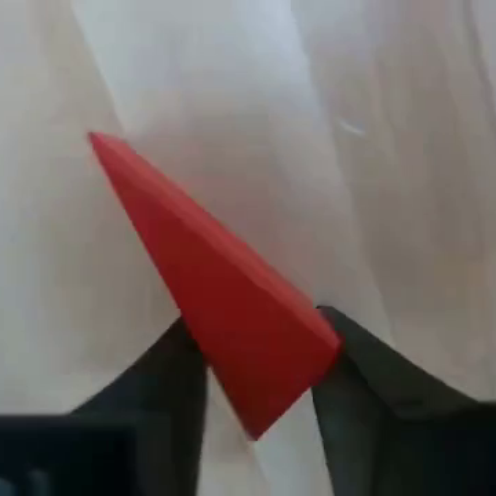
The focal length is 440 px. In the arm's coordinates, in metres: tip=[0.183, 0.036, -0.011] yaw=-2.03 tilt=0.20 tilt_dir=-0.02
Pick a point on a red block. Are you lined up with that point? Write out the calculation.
Red block: pixel (265, 336)
Going straight down, the gripper lands at: (250, 324)
Gap right in the image: about 0.003 m
Gap up in the image: about 0.006 m, after correcting for the viewing angle (in raw pixels, the point is below the landing spot)
Image right, in the arm's axes = (cos(yaw), sin(yaw)) = (cos(-2.03), sin(-2.03)) = (-0.443, -0.896)
Image up, in the arm's axes = (-sin(yaw), cos(yaw)) = (0.896, -0.443)
Move = gap right * image right + gap up * image up = 0.003 * (-0.443, -0.896) + 0.006 * (0.896, -0.443) = (0.004, -0.005) m
Target = tip + move = (0.183, 0.036) + (0.004, -0.005) = (0.187, 0.031) m
Length of the move = sqrt(0.004^2 + (-0.005)^2) = 0.006 m
Lined up (within 0.02 m)? 0.006 < 0.02, so yes
